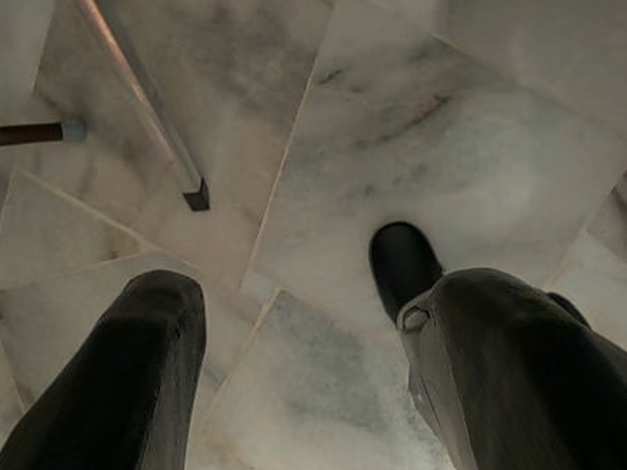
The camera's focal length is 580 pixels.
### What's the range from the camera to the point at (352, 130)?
25.2 inches.

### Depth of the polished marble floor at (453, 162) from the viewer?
25.0 inches.

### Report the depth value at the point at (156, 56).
25.7 inches.

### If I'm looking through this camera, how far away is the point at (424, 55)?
24.8 inches.

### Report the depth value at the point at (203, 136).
25.8 inches.

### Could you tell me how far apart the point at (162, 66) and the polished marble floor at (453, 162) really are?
13.4 inches.

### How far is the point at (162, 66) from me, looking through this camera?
25.7 inches.

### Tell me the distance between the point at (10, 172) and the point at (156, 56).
9.0 inches.

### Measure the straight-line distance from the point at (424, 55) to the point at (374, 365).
13.4 inches.

